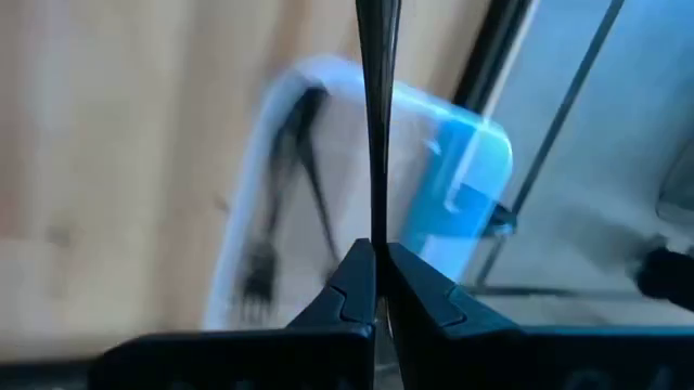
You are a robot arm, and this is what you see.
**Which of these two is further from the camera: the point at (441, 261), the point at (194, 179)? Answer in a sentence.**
Given the point at (441, 261) and the point at (194, 179), the farther one from the lens is the point at (441, 261).

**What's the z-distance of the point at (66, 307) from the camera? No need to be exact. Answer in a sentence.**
From the lens, the point at (66, 307) is about 21 cm away.

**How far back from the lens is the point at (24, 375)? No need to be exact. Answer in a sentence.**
The distance from the camera to the point at (24, 375) is 21 cm.

